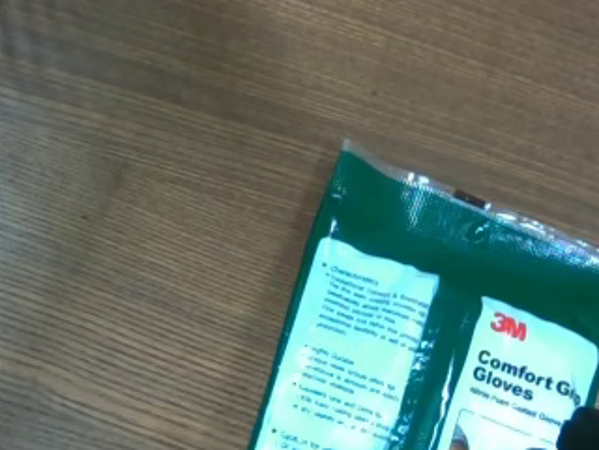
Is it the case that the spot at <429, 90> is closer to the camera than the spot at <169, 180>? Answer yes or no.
No
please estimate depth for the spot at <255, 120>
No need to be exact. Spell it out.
Twenty-seven centimetres
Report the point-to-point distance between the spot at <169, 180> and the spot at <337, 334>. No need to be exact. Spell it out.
Ten centimetres
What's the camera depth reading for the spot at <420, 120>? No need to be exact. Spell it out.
Twenty-nine centimetres
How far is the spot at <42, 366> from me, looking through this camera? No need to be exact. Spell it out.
Twenty-three centimetres
